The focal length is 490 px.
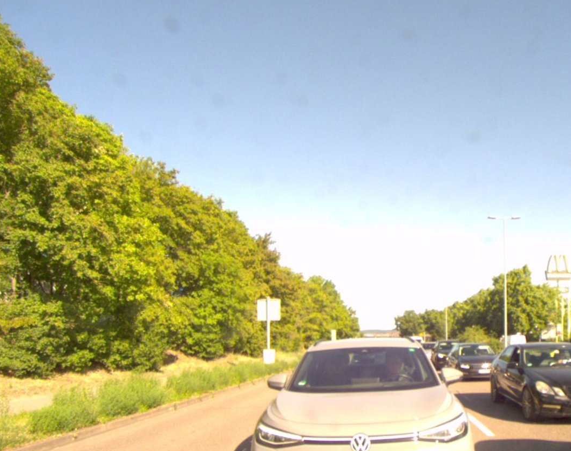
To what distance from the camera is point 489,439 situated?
717 cm

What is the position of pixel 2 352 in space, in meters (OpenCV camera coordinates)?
(-8.04, 3.82, 15.73)

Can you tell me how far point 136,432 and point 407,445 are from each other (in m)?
8.43

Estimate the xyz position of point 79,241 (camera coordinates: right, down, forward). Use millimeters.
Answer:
(-5840, 646, 16250)

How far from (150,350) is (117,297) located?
2550mm

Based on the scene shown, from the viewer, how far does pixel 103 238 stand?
52.3 feet

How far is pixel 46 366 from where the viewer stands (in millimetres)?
16409

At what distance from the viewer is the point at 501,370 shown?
1004 centimetres

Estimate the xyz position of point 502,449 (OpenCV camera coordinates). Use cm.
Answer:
(325, 326, 644)

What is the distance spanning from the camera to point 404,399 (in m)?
4.34

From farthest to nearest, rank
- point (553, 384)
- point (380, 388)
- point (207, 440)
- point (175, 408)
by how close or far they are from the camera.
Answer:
point (175, 408) > point (207, 440) > point (553, 384) > point (380, 388)

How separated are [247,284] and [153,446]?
2428 centimetres

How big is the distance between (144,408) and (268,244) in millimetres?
36066

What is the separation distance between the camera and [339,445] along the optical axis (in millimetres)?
3410

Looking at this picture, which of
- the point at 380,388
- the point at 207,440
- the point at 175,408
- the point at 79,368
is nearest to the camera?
the point at 380,388

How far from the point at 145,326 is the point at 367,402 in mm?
18315

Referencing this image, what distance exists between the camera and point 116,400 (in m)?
10.6

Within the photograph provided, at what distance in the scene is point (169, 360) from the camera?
26347 millimetres

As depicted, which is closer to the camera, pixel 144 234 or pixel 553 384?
pixel 553 384

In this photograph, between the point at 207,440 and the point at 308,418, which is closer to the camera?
the point at 308,418

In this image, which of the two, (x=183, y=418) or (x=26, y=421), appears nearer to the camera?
(x=26, y=421)

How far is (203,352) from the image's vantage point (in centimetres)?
3108

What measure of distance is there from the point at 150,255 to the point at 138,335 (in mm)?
3272
